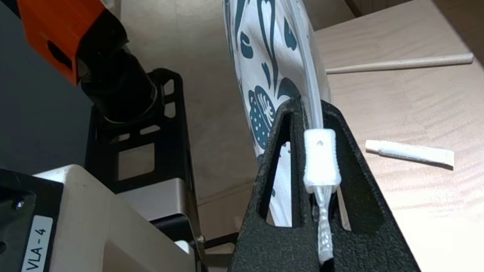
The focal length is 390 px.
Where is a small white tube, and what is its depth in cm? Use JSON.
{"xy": [431, 155], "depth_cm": 34.0}
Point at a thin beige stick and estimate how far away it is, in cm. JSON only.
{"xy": [461, 59], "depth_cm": 39.2}
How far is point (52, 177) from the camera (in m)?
0.26
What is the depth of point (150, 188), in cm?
52.7
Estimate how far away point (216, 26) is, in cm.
179.6
